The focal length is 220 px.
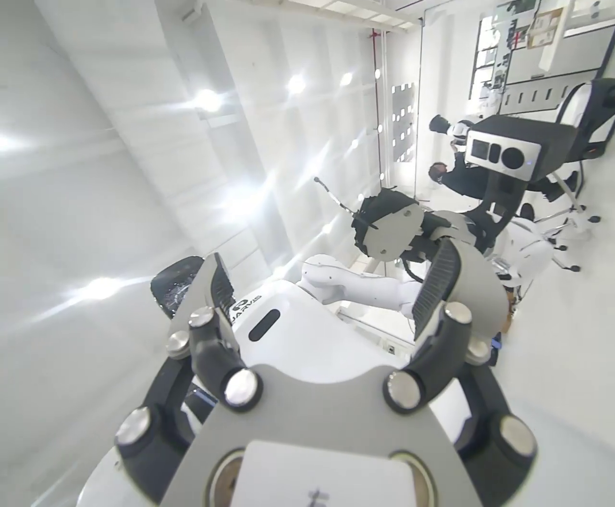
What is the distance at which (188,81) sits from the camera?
3.72 meters

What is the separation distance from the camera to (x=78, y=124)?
3.01 m

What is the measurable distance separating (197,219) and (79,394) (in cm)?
335.0

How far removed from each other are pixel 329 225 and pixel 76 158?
513.0cm

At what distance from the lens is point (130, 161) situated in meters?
3.47

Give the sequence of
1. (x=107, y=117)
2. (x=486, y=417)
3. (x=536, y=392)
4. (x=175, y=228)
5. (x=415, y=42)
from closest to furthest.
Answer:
1. (x=486, y=417)
2. (x=536, y=392)
3. (x=107, y=117)
4. (x=175, y=228)
5. (x=415, y=42)

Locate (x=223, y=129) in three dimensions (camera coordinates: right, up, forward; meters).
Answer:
(-2.025, 2.111, 4.190)

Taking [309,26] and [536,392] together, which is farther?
[309,26]

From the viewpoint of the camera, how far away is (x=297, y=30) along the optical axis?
464.5 centimetres

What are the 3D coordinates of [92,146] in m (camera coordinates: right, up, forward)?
(-3.448, 1.341, 3.148)

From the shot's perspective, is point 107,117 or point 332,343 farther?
point 107,117

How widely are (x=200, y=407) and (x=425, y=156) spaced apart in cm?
785.0

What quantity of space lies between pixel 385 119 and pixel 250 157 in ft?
16.09

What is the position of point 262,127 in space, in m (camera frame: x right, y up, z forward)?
(-1.377, 2.349, 4.576)

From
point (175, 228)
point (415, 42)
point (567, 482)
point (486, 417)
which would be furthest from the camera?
point (415, 42)

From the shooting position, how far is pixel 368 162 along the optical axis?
724.8cm

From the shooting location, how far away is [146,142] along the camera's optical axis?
11.522 ft

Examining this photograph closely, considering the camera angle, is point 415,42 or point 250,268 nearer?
point 250,268

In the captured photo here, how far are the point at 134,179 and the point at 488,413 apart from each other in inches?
191.23

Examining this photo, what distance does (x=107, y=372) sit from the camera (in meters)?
3.65

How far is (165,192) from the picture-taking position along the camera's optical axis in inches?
150.25

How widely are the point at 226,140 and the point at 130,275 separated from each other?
3.01 meters

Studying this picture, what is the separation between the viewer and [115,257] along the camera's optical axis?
3.55m
